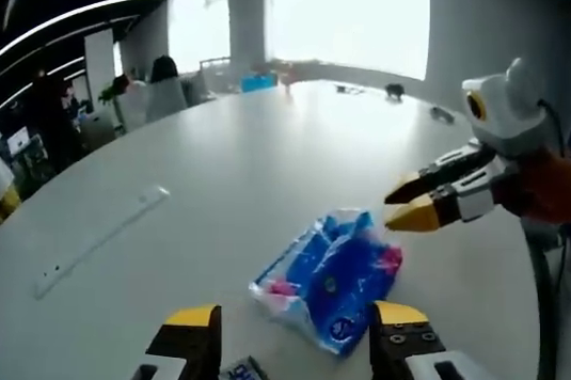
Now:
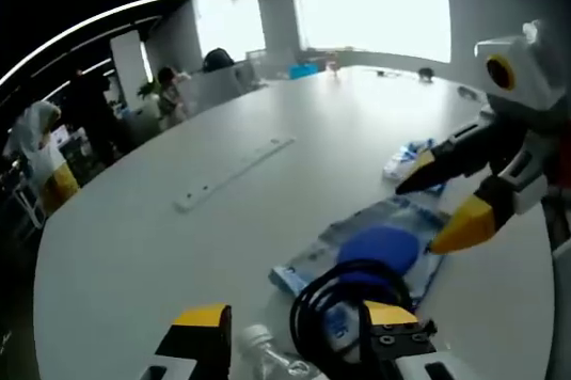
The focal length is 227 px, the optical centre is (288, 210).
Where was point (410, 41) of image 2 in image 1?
[383, 55]
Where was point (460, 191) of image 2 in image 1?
hidden
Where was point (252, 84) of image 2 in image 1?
[201, 97]
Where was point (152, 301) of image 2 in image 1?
out of view
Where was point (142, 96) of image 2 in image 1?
[103, 101]
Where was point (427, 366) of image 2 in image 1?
on the gripper
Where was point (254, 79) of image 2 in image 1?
[204, 91]
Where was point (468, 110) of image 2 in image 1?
[442, 133]
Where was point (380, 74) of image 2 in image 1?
[341, 89]
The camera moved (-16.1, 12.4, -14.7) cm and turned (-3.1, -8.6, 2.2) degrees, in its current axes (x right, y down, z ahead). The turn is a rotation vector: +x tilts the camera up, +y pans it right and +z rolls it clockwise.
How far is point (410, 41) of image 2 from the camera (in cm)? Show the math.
In image 1: (383, 55)
Lens distortion: too large to triangulate
Depth by eye ≈ 151.4 cm
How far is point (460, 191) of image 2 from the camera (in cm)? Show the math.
In image 1: hidden, so can't triangulate
Depth by eye ≈ 30.1 cm
